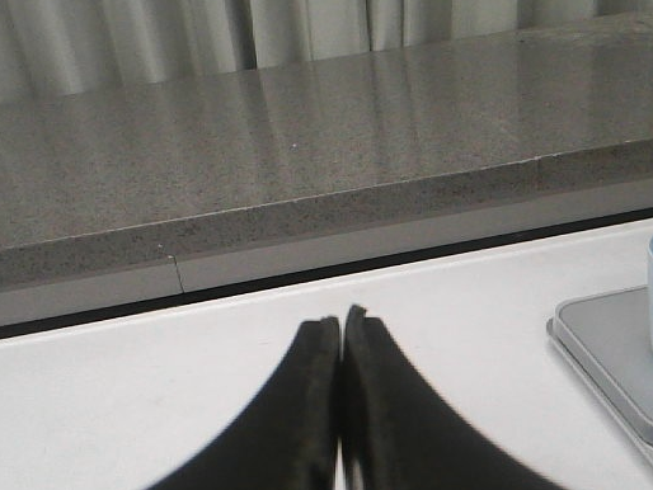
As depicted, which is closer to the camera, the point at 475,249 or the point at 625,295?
the point at 625,295

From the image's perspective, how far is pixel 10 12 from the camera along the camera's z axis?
3.468 feet

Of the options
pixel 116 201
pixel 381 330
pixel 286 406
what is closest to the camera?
pixel 286 406

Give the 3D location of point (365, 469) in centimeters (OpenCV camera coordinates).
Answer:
(0.5, 2.9, 8.3)

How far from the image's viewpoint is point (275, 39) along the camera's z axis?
3.736ft

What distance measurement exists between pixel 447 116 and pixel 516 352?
354 millimetres

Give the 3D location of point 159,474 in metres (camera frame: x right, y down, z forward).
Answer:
(-0.117, 0.160, 0.450)

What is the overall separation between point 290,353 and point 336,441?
18 mm

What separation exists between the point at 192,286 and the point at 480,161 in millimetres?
317

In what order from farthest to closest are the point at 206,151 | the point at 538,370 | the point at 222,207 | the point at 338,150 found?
the point at 206,151, the point at 338,150, the point at 222,207, the point at 538,370

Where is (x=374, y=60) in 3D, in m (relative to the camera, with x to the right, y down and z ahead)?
(0.085, -0.330, 1.096)

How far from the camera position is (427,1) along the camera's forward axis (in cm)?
115.2

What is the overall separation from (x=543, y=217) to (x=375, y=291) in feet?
0.666

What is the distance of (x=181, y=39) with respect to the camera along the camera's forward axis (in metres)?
1.133

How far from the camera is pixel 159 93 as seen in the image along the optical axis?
106.2cm

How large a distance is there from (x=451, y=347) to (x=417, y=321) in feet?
0.152

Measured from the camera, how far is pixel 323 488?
0.252ft

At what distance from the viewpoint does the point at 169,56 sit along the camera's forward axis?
1.126 m

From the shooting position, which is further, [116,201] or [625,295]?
[116,201]

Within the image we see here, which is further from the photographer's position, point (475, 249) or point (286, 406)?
point (475, 249)

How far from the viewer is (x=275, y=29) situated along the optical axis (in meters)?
1.131

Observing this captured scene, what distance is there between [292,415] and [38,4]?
114.4 cm

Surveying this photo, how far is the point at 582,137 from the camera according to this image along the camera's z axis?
644 millimetres
